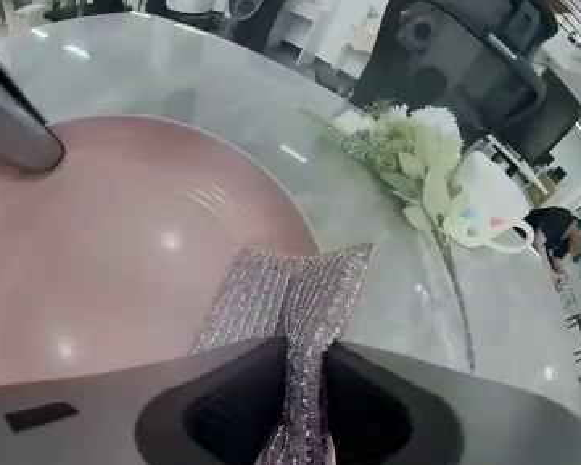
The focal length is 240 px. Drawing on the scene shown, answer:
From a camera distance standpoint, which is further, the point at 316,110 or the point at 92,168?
the point at 316,110

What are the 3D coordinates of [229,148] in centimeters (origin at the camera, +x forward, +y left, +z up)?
(17.8, 4.7, 6.3)

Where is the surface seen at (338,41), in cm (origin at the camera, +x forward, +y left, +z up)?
(252.5, -58.0, 240.0)

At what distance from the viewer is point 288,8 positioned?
2.37 metres

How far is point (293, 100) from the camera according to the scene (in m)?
0.34

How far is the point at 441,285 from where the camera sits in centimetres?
21.5

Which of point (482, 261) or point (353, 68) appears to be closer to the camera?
point (482, 261)

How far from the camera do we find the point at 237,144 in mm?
236

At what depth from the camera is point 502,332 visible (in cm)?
20.5

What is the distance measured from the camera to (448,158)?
0.795 feet

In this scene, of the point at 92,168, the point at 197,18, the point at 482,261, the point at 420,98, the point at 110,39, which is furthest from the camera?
the point at 197,18

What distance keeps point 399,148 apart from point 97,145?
0.951ft

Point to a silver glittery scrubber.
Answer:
(290, 311)

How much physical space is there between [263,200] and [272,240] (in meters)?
0.03

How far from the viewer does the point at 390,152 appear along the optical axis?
25.3 centimetres

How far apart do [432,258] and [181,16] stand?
3.54 m

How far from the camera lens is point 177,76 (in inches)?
11.12

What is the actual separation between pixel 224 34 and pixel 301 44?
1.05 meters
